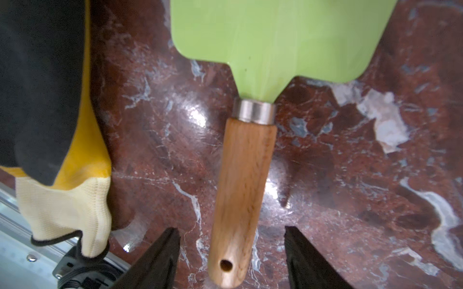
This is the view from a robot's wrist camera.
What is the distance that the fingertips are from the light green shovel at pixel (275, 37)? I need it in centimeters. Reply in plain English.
The separation between the fingertips and the light green shovel at pixel (275, 37) measures 9.6 cm.

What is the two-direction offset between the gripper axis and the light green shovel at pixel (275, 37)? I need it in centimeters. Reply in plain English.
To line the gripper up with the light green shovel at pixel (275, 37) in its own frame, it should move 1.7 cm to the right and 9.4 cm up.

